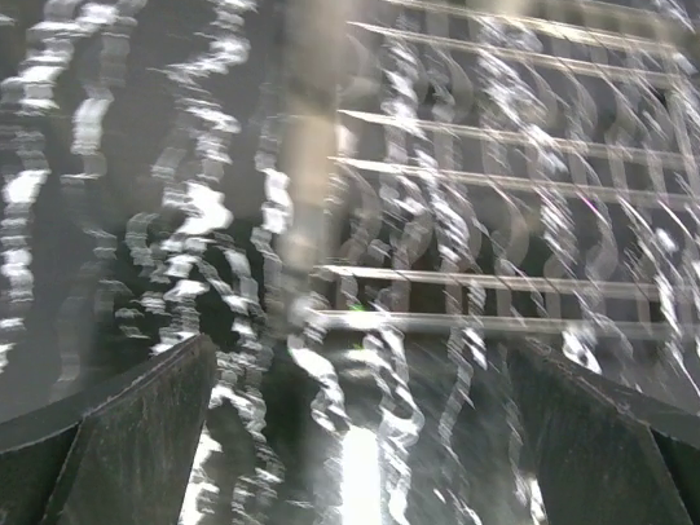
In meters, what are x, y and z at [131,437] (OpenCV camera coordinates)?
(-0.041, 0.033, 0.094)

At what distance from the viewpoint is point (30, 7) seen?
41.8 centimetres

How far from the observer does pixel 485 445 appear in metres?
0.362

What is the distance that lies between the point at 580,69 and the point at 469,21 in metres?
0.123

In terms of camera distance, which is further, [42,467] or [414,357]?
[414,357]

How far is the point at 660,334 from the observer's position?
1.374 feet

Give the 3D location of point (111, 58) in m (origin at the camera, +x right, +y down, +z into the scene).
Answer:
(-0.190, -0.163, 0.415)

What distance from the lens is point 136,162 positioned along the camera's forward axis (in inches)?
15.34

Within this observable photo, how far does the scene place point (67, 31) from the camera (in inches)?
16.39

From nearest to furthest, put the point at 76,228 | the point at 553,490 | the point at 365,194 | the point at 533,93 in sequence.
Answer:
the point at 553,490
the point at 76,228
the point at 365,194
the point at 533,93

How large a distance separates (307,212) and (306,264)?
43mm

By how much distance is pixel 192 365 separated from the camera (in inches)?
4.99

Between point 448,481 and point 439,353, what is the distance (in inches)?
3.62

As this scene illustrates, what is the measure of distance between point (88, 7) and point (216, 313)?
28.0 centimetres

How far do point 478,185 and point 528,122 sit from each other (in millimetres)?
92

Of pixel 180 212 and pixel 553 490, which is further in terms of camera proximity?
pixel 180 212

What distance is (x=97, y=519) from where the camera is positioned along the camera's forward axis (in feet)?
0.271

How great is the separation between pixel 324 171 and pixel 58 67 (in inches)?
8.63

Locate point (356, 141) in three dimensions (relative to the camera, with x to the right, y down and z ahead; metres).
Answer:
(0.006, -0.101, 0.429)

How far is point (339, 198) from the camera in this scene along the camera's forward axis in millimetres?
409

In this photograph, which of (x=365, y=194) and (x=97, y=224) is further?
(x=365, y=194)

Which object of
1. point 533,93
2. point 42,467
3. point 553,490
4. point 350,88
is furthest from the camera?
point 533,93

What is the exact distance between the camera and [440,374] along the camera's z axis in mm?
374
